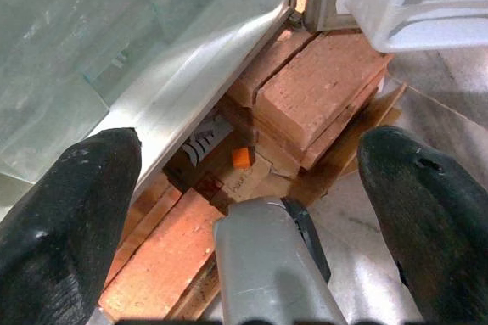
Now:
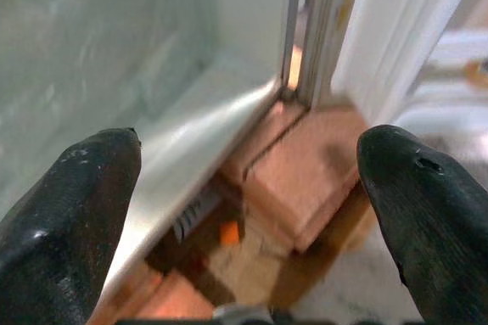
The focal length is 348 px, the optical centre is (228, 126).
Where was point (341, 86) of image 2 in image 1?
[346, 5]
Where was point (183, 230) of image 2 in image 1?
[198, 156]
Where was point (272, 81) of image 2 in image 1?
[280, 7]
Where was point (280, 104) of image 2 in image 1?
[287, 28]
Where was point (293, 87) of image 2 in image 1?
[300, 12]
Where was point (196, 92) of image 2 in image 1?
[206, 17]
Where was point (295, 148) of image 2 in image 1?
[302, 71]
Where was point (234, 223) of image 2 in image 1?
[245, 150]
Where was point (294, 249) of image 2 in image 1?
[301, 168]
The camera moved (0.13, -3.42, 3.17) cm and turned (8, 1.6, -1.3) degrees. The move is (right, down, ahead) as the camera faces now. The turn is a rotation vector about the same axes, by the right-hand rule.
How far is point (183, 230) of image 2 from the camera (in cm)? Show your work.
Match in image 1: (198, 156)
Lens distortion: small
Corrected for the turn = (198, 156) rotated by (-8, -1.6, 1.3) degrees = (186, 205)
Parallax in y = 205 - 230 = -25 px
Pixels from centre = 205 - 126 = 79 px
Depth = (focal length * move down - pixels from centre * move ahead) / parallax = (348 * (-3.42) - 79 * 3.17) / (-25) = (-1190.16 - 250.43) / (-25) = -1440.59 / (-25) = 57.6 cm
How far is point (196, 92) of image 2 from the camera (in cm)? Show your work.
Match in image 1: (206, 17)
Lens distortion: small
Corrected for the turn = (206, 17) rotated by (-8, -1.6, 1.3) degrees = (199, 68)
Parallax in y = 68 - 92 = -24 px
Pixels from centre = 68 - 126 = -58 px
Depth = (focal length * move down - pixels from centre * move ahead) / parallax = (348 * (-3.42) - (-58) * 3.17) / (-24) = (-1190.16 - (-183.86)) / (-24) = -1006.3 / (-24) = 41.9 cm
